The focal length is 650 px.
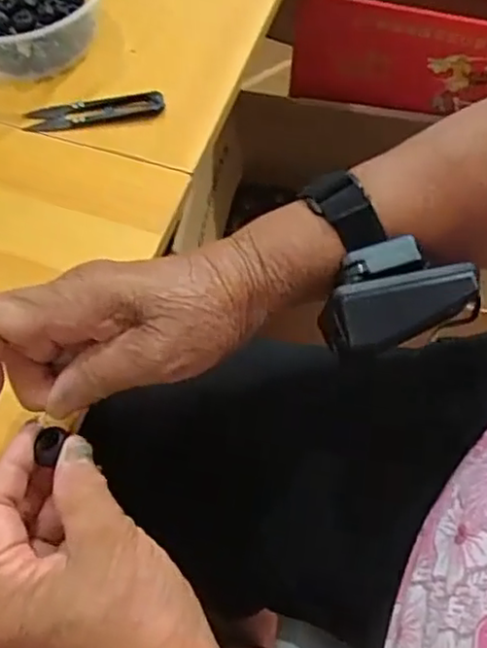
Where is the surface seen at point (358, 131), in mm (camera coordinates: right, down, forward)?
(156, -262, 880)

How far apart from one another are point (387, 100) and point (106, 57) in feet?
1.573

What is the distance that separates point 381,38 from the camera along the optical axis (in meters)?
0.786

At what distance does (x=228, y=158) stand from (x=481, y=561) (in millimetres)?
716

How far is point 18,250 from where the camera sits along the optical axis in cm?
42.4

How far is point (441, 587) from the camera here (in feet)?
0.971

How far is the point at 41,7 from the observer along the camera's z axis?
511mm

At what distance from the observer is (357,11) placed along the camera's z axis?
76.4 centimetres

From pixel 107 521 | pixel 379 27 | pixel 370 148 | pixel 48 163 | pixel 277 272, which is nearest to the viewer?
pixel 107 521

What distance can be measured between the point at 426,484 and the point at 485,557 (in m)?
0.106

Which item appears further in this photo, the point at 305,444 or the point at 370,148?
the point at 370,148

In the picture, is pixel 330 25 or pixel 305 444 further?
pixel 330 25

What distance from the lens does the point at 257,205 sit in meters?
1.066

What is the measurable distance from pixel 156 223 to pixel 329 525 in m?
0.222

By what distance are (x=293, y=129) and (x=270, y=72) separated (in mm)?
377

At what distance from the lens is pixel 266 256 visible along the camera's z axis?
299 mm

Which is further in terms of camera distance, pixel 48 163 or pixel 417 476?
pixel 48 163

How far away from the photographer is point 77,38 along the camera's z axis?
505mm

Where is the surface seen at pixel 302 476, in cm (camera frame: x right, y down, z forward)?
(3.6, 9.3, 40.3)

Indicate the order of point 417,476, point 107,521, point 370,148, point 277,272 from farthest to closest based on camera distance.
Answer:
point 370,148 → point 417,476 → point 277,272 → point 107,521

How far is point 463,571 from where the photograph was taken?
287 millimetres

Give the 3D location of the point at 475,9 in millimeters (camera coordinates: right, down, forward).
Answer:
(391, -531, 1087)

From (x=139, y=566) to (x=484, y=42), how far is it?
2.437 feet
